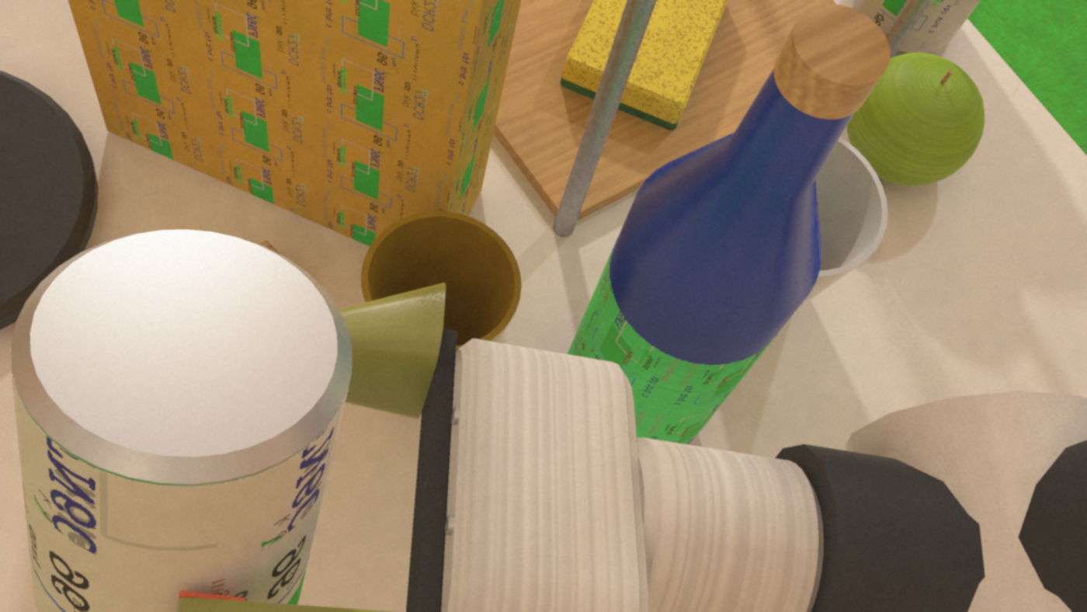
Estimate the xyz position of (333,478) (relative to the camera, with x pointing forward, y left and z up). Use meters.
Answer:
(0.571, 0.103, -0.084)

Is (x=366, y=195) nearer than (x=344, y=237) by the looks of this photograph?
Yes

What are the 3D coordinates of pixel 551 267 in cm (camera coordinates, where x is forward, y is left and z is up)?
(64.3, -0.4, 2.1)

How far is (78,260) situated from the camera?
0.880 ft

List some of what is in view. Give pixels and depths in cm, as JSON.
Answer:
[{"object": "can", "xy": [175, 422], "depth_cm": 24.7}]

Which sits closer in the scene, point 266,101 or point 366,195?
point 266,101

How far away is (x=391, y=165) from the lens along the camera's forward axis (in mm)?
553

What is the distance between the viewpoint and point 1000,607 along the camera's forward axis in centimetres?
30.8

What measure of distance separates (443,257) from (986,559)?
308mm

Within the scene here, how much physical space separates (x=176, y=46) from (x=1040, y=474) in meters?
0.410

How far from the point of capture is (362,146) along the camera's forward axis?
549 mm

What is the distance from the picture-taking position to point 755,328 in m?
0.434

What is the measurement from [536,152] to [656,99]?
75 millimetres

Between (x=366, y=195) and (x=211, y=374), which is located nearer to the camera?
(x=211, y=374)

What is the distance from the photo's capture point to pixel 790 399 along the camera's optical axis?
63.0cm

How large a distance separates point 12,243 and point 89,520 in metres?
0.371

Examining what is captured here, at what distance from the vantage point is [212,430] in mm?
248

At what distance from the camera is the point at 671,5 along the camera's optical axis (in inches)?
27.34
